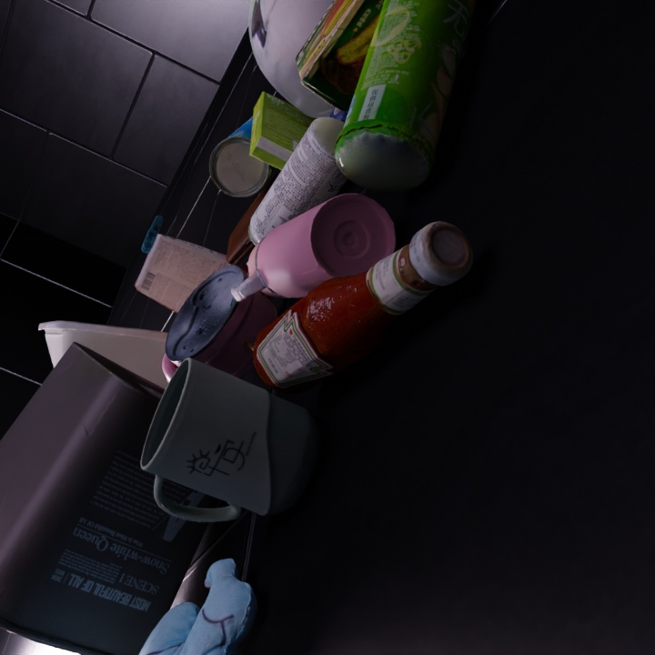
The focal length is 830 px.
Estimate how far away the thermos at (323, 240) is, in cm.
68.0
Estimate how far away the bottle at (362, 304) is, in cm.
53.6
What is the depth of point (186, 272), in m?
1.011
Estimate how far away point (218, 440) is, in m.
0.549
